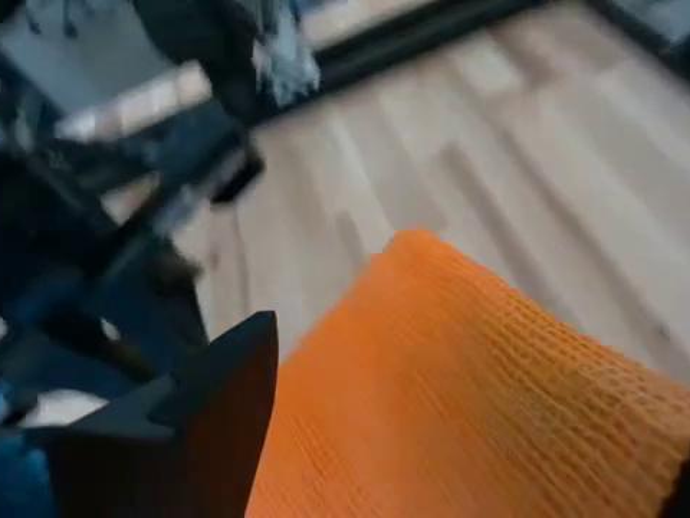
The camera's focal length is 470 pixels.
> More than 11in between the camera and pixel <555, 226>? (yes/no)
yes
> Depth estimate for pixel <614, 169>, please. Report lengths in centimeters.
approx. 36.1cm
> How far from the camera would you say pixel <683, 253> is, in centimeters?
approx. 31.1cm
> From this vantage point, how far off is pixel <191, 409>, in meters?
approx. 0.062m
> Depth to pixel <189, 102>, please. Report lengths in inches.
approx. 22.6in
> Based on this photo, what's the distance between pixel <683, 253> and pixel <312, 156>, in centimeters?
approx. 32.1cm
